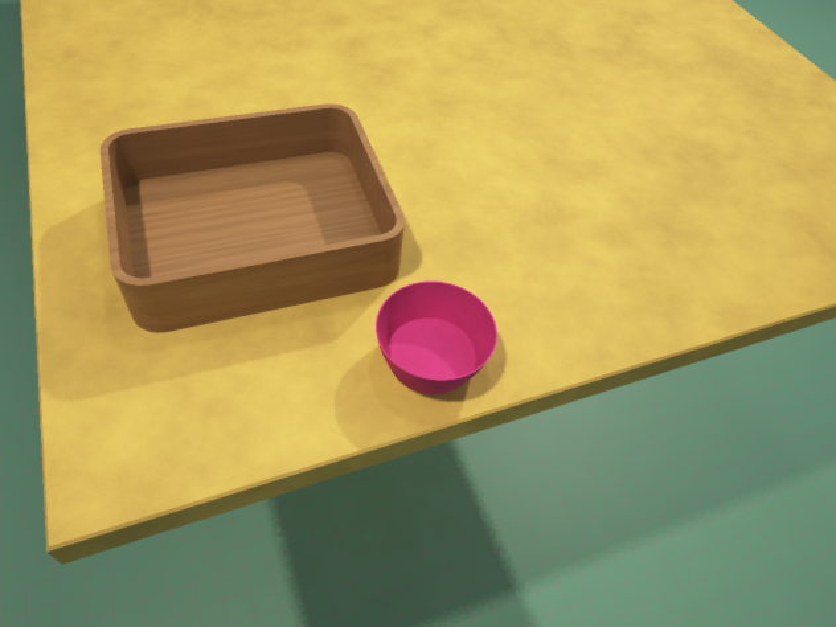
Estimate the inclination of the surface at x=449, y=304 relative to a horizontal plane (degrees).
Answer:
73 deg
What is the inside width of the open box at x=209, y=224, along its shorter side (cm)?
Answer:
16.4cm
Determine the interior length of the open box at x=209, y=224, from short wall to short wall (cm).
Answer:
20.4cm
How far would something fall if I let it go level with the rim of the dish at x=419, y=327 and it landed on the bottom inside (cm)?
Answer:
3.3cm
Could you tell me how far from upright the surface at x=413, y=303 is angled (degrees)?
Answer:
17 deg
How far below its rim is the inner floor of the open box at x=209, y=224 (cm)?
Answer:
4.9cm
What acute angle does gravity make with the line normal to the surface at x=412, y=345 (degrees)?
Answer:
0 deg
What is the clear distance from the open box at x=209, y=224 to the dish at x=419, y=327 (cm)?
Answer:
3.4cm
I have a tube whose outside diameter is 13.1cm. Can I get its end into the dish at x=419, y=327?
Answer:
nope
